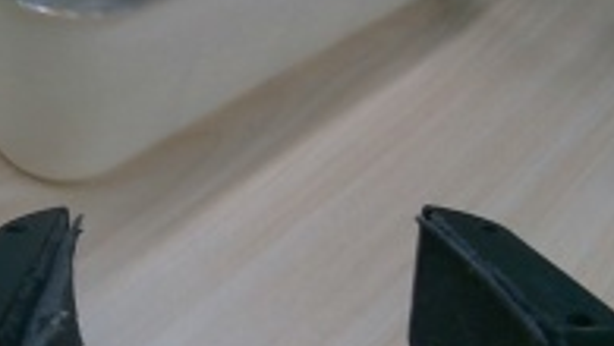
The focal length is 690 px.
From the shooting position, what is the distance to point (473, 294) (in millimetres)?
89

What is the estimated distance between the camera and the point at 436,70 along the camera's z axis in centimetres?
34.3

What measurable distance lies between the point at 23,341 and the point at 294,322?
15.3 cm

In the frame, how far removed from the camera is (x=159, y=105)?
0.23 m

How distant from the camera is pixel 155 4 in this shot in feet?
0.60

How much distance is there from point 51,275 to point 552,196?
0.836 ft

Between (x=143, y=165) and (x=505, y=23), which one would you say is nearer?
(x=143, y=165)

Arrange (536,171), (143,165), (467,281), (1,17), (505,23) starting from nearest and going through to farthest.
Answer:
(467,281)
(1,17)
(143,165)
(536,171)
(505,23)

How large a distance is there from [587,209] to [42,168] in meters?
0.22

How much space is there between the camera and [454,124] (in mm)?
317

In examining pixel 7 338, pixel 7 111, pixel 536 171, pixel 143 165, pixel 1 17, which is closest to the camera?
pixel 7 338

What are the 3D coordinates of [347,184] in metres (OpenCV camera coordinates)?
(0.014, 0.004, 0.270)

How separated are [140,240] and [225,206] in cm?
3.5

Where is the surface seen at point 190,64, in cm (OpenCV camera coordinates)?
(-3.9, -3.6, 22.4)

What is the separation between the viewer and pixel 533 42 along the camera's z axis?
1.271ft

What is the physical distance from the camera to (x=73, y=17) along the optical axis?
0.17 metres

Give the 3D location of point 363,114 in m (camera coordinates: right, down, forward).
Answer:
(0.022, -0.024, 0.302)

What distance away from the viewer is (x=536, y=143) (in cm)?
32.6

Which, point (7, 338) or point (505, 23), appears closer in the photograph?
point (7, 338)

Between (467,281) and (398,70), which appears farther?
(398,70)

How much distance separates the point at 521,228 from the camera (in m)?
0.28
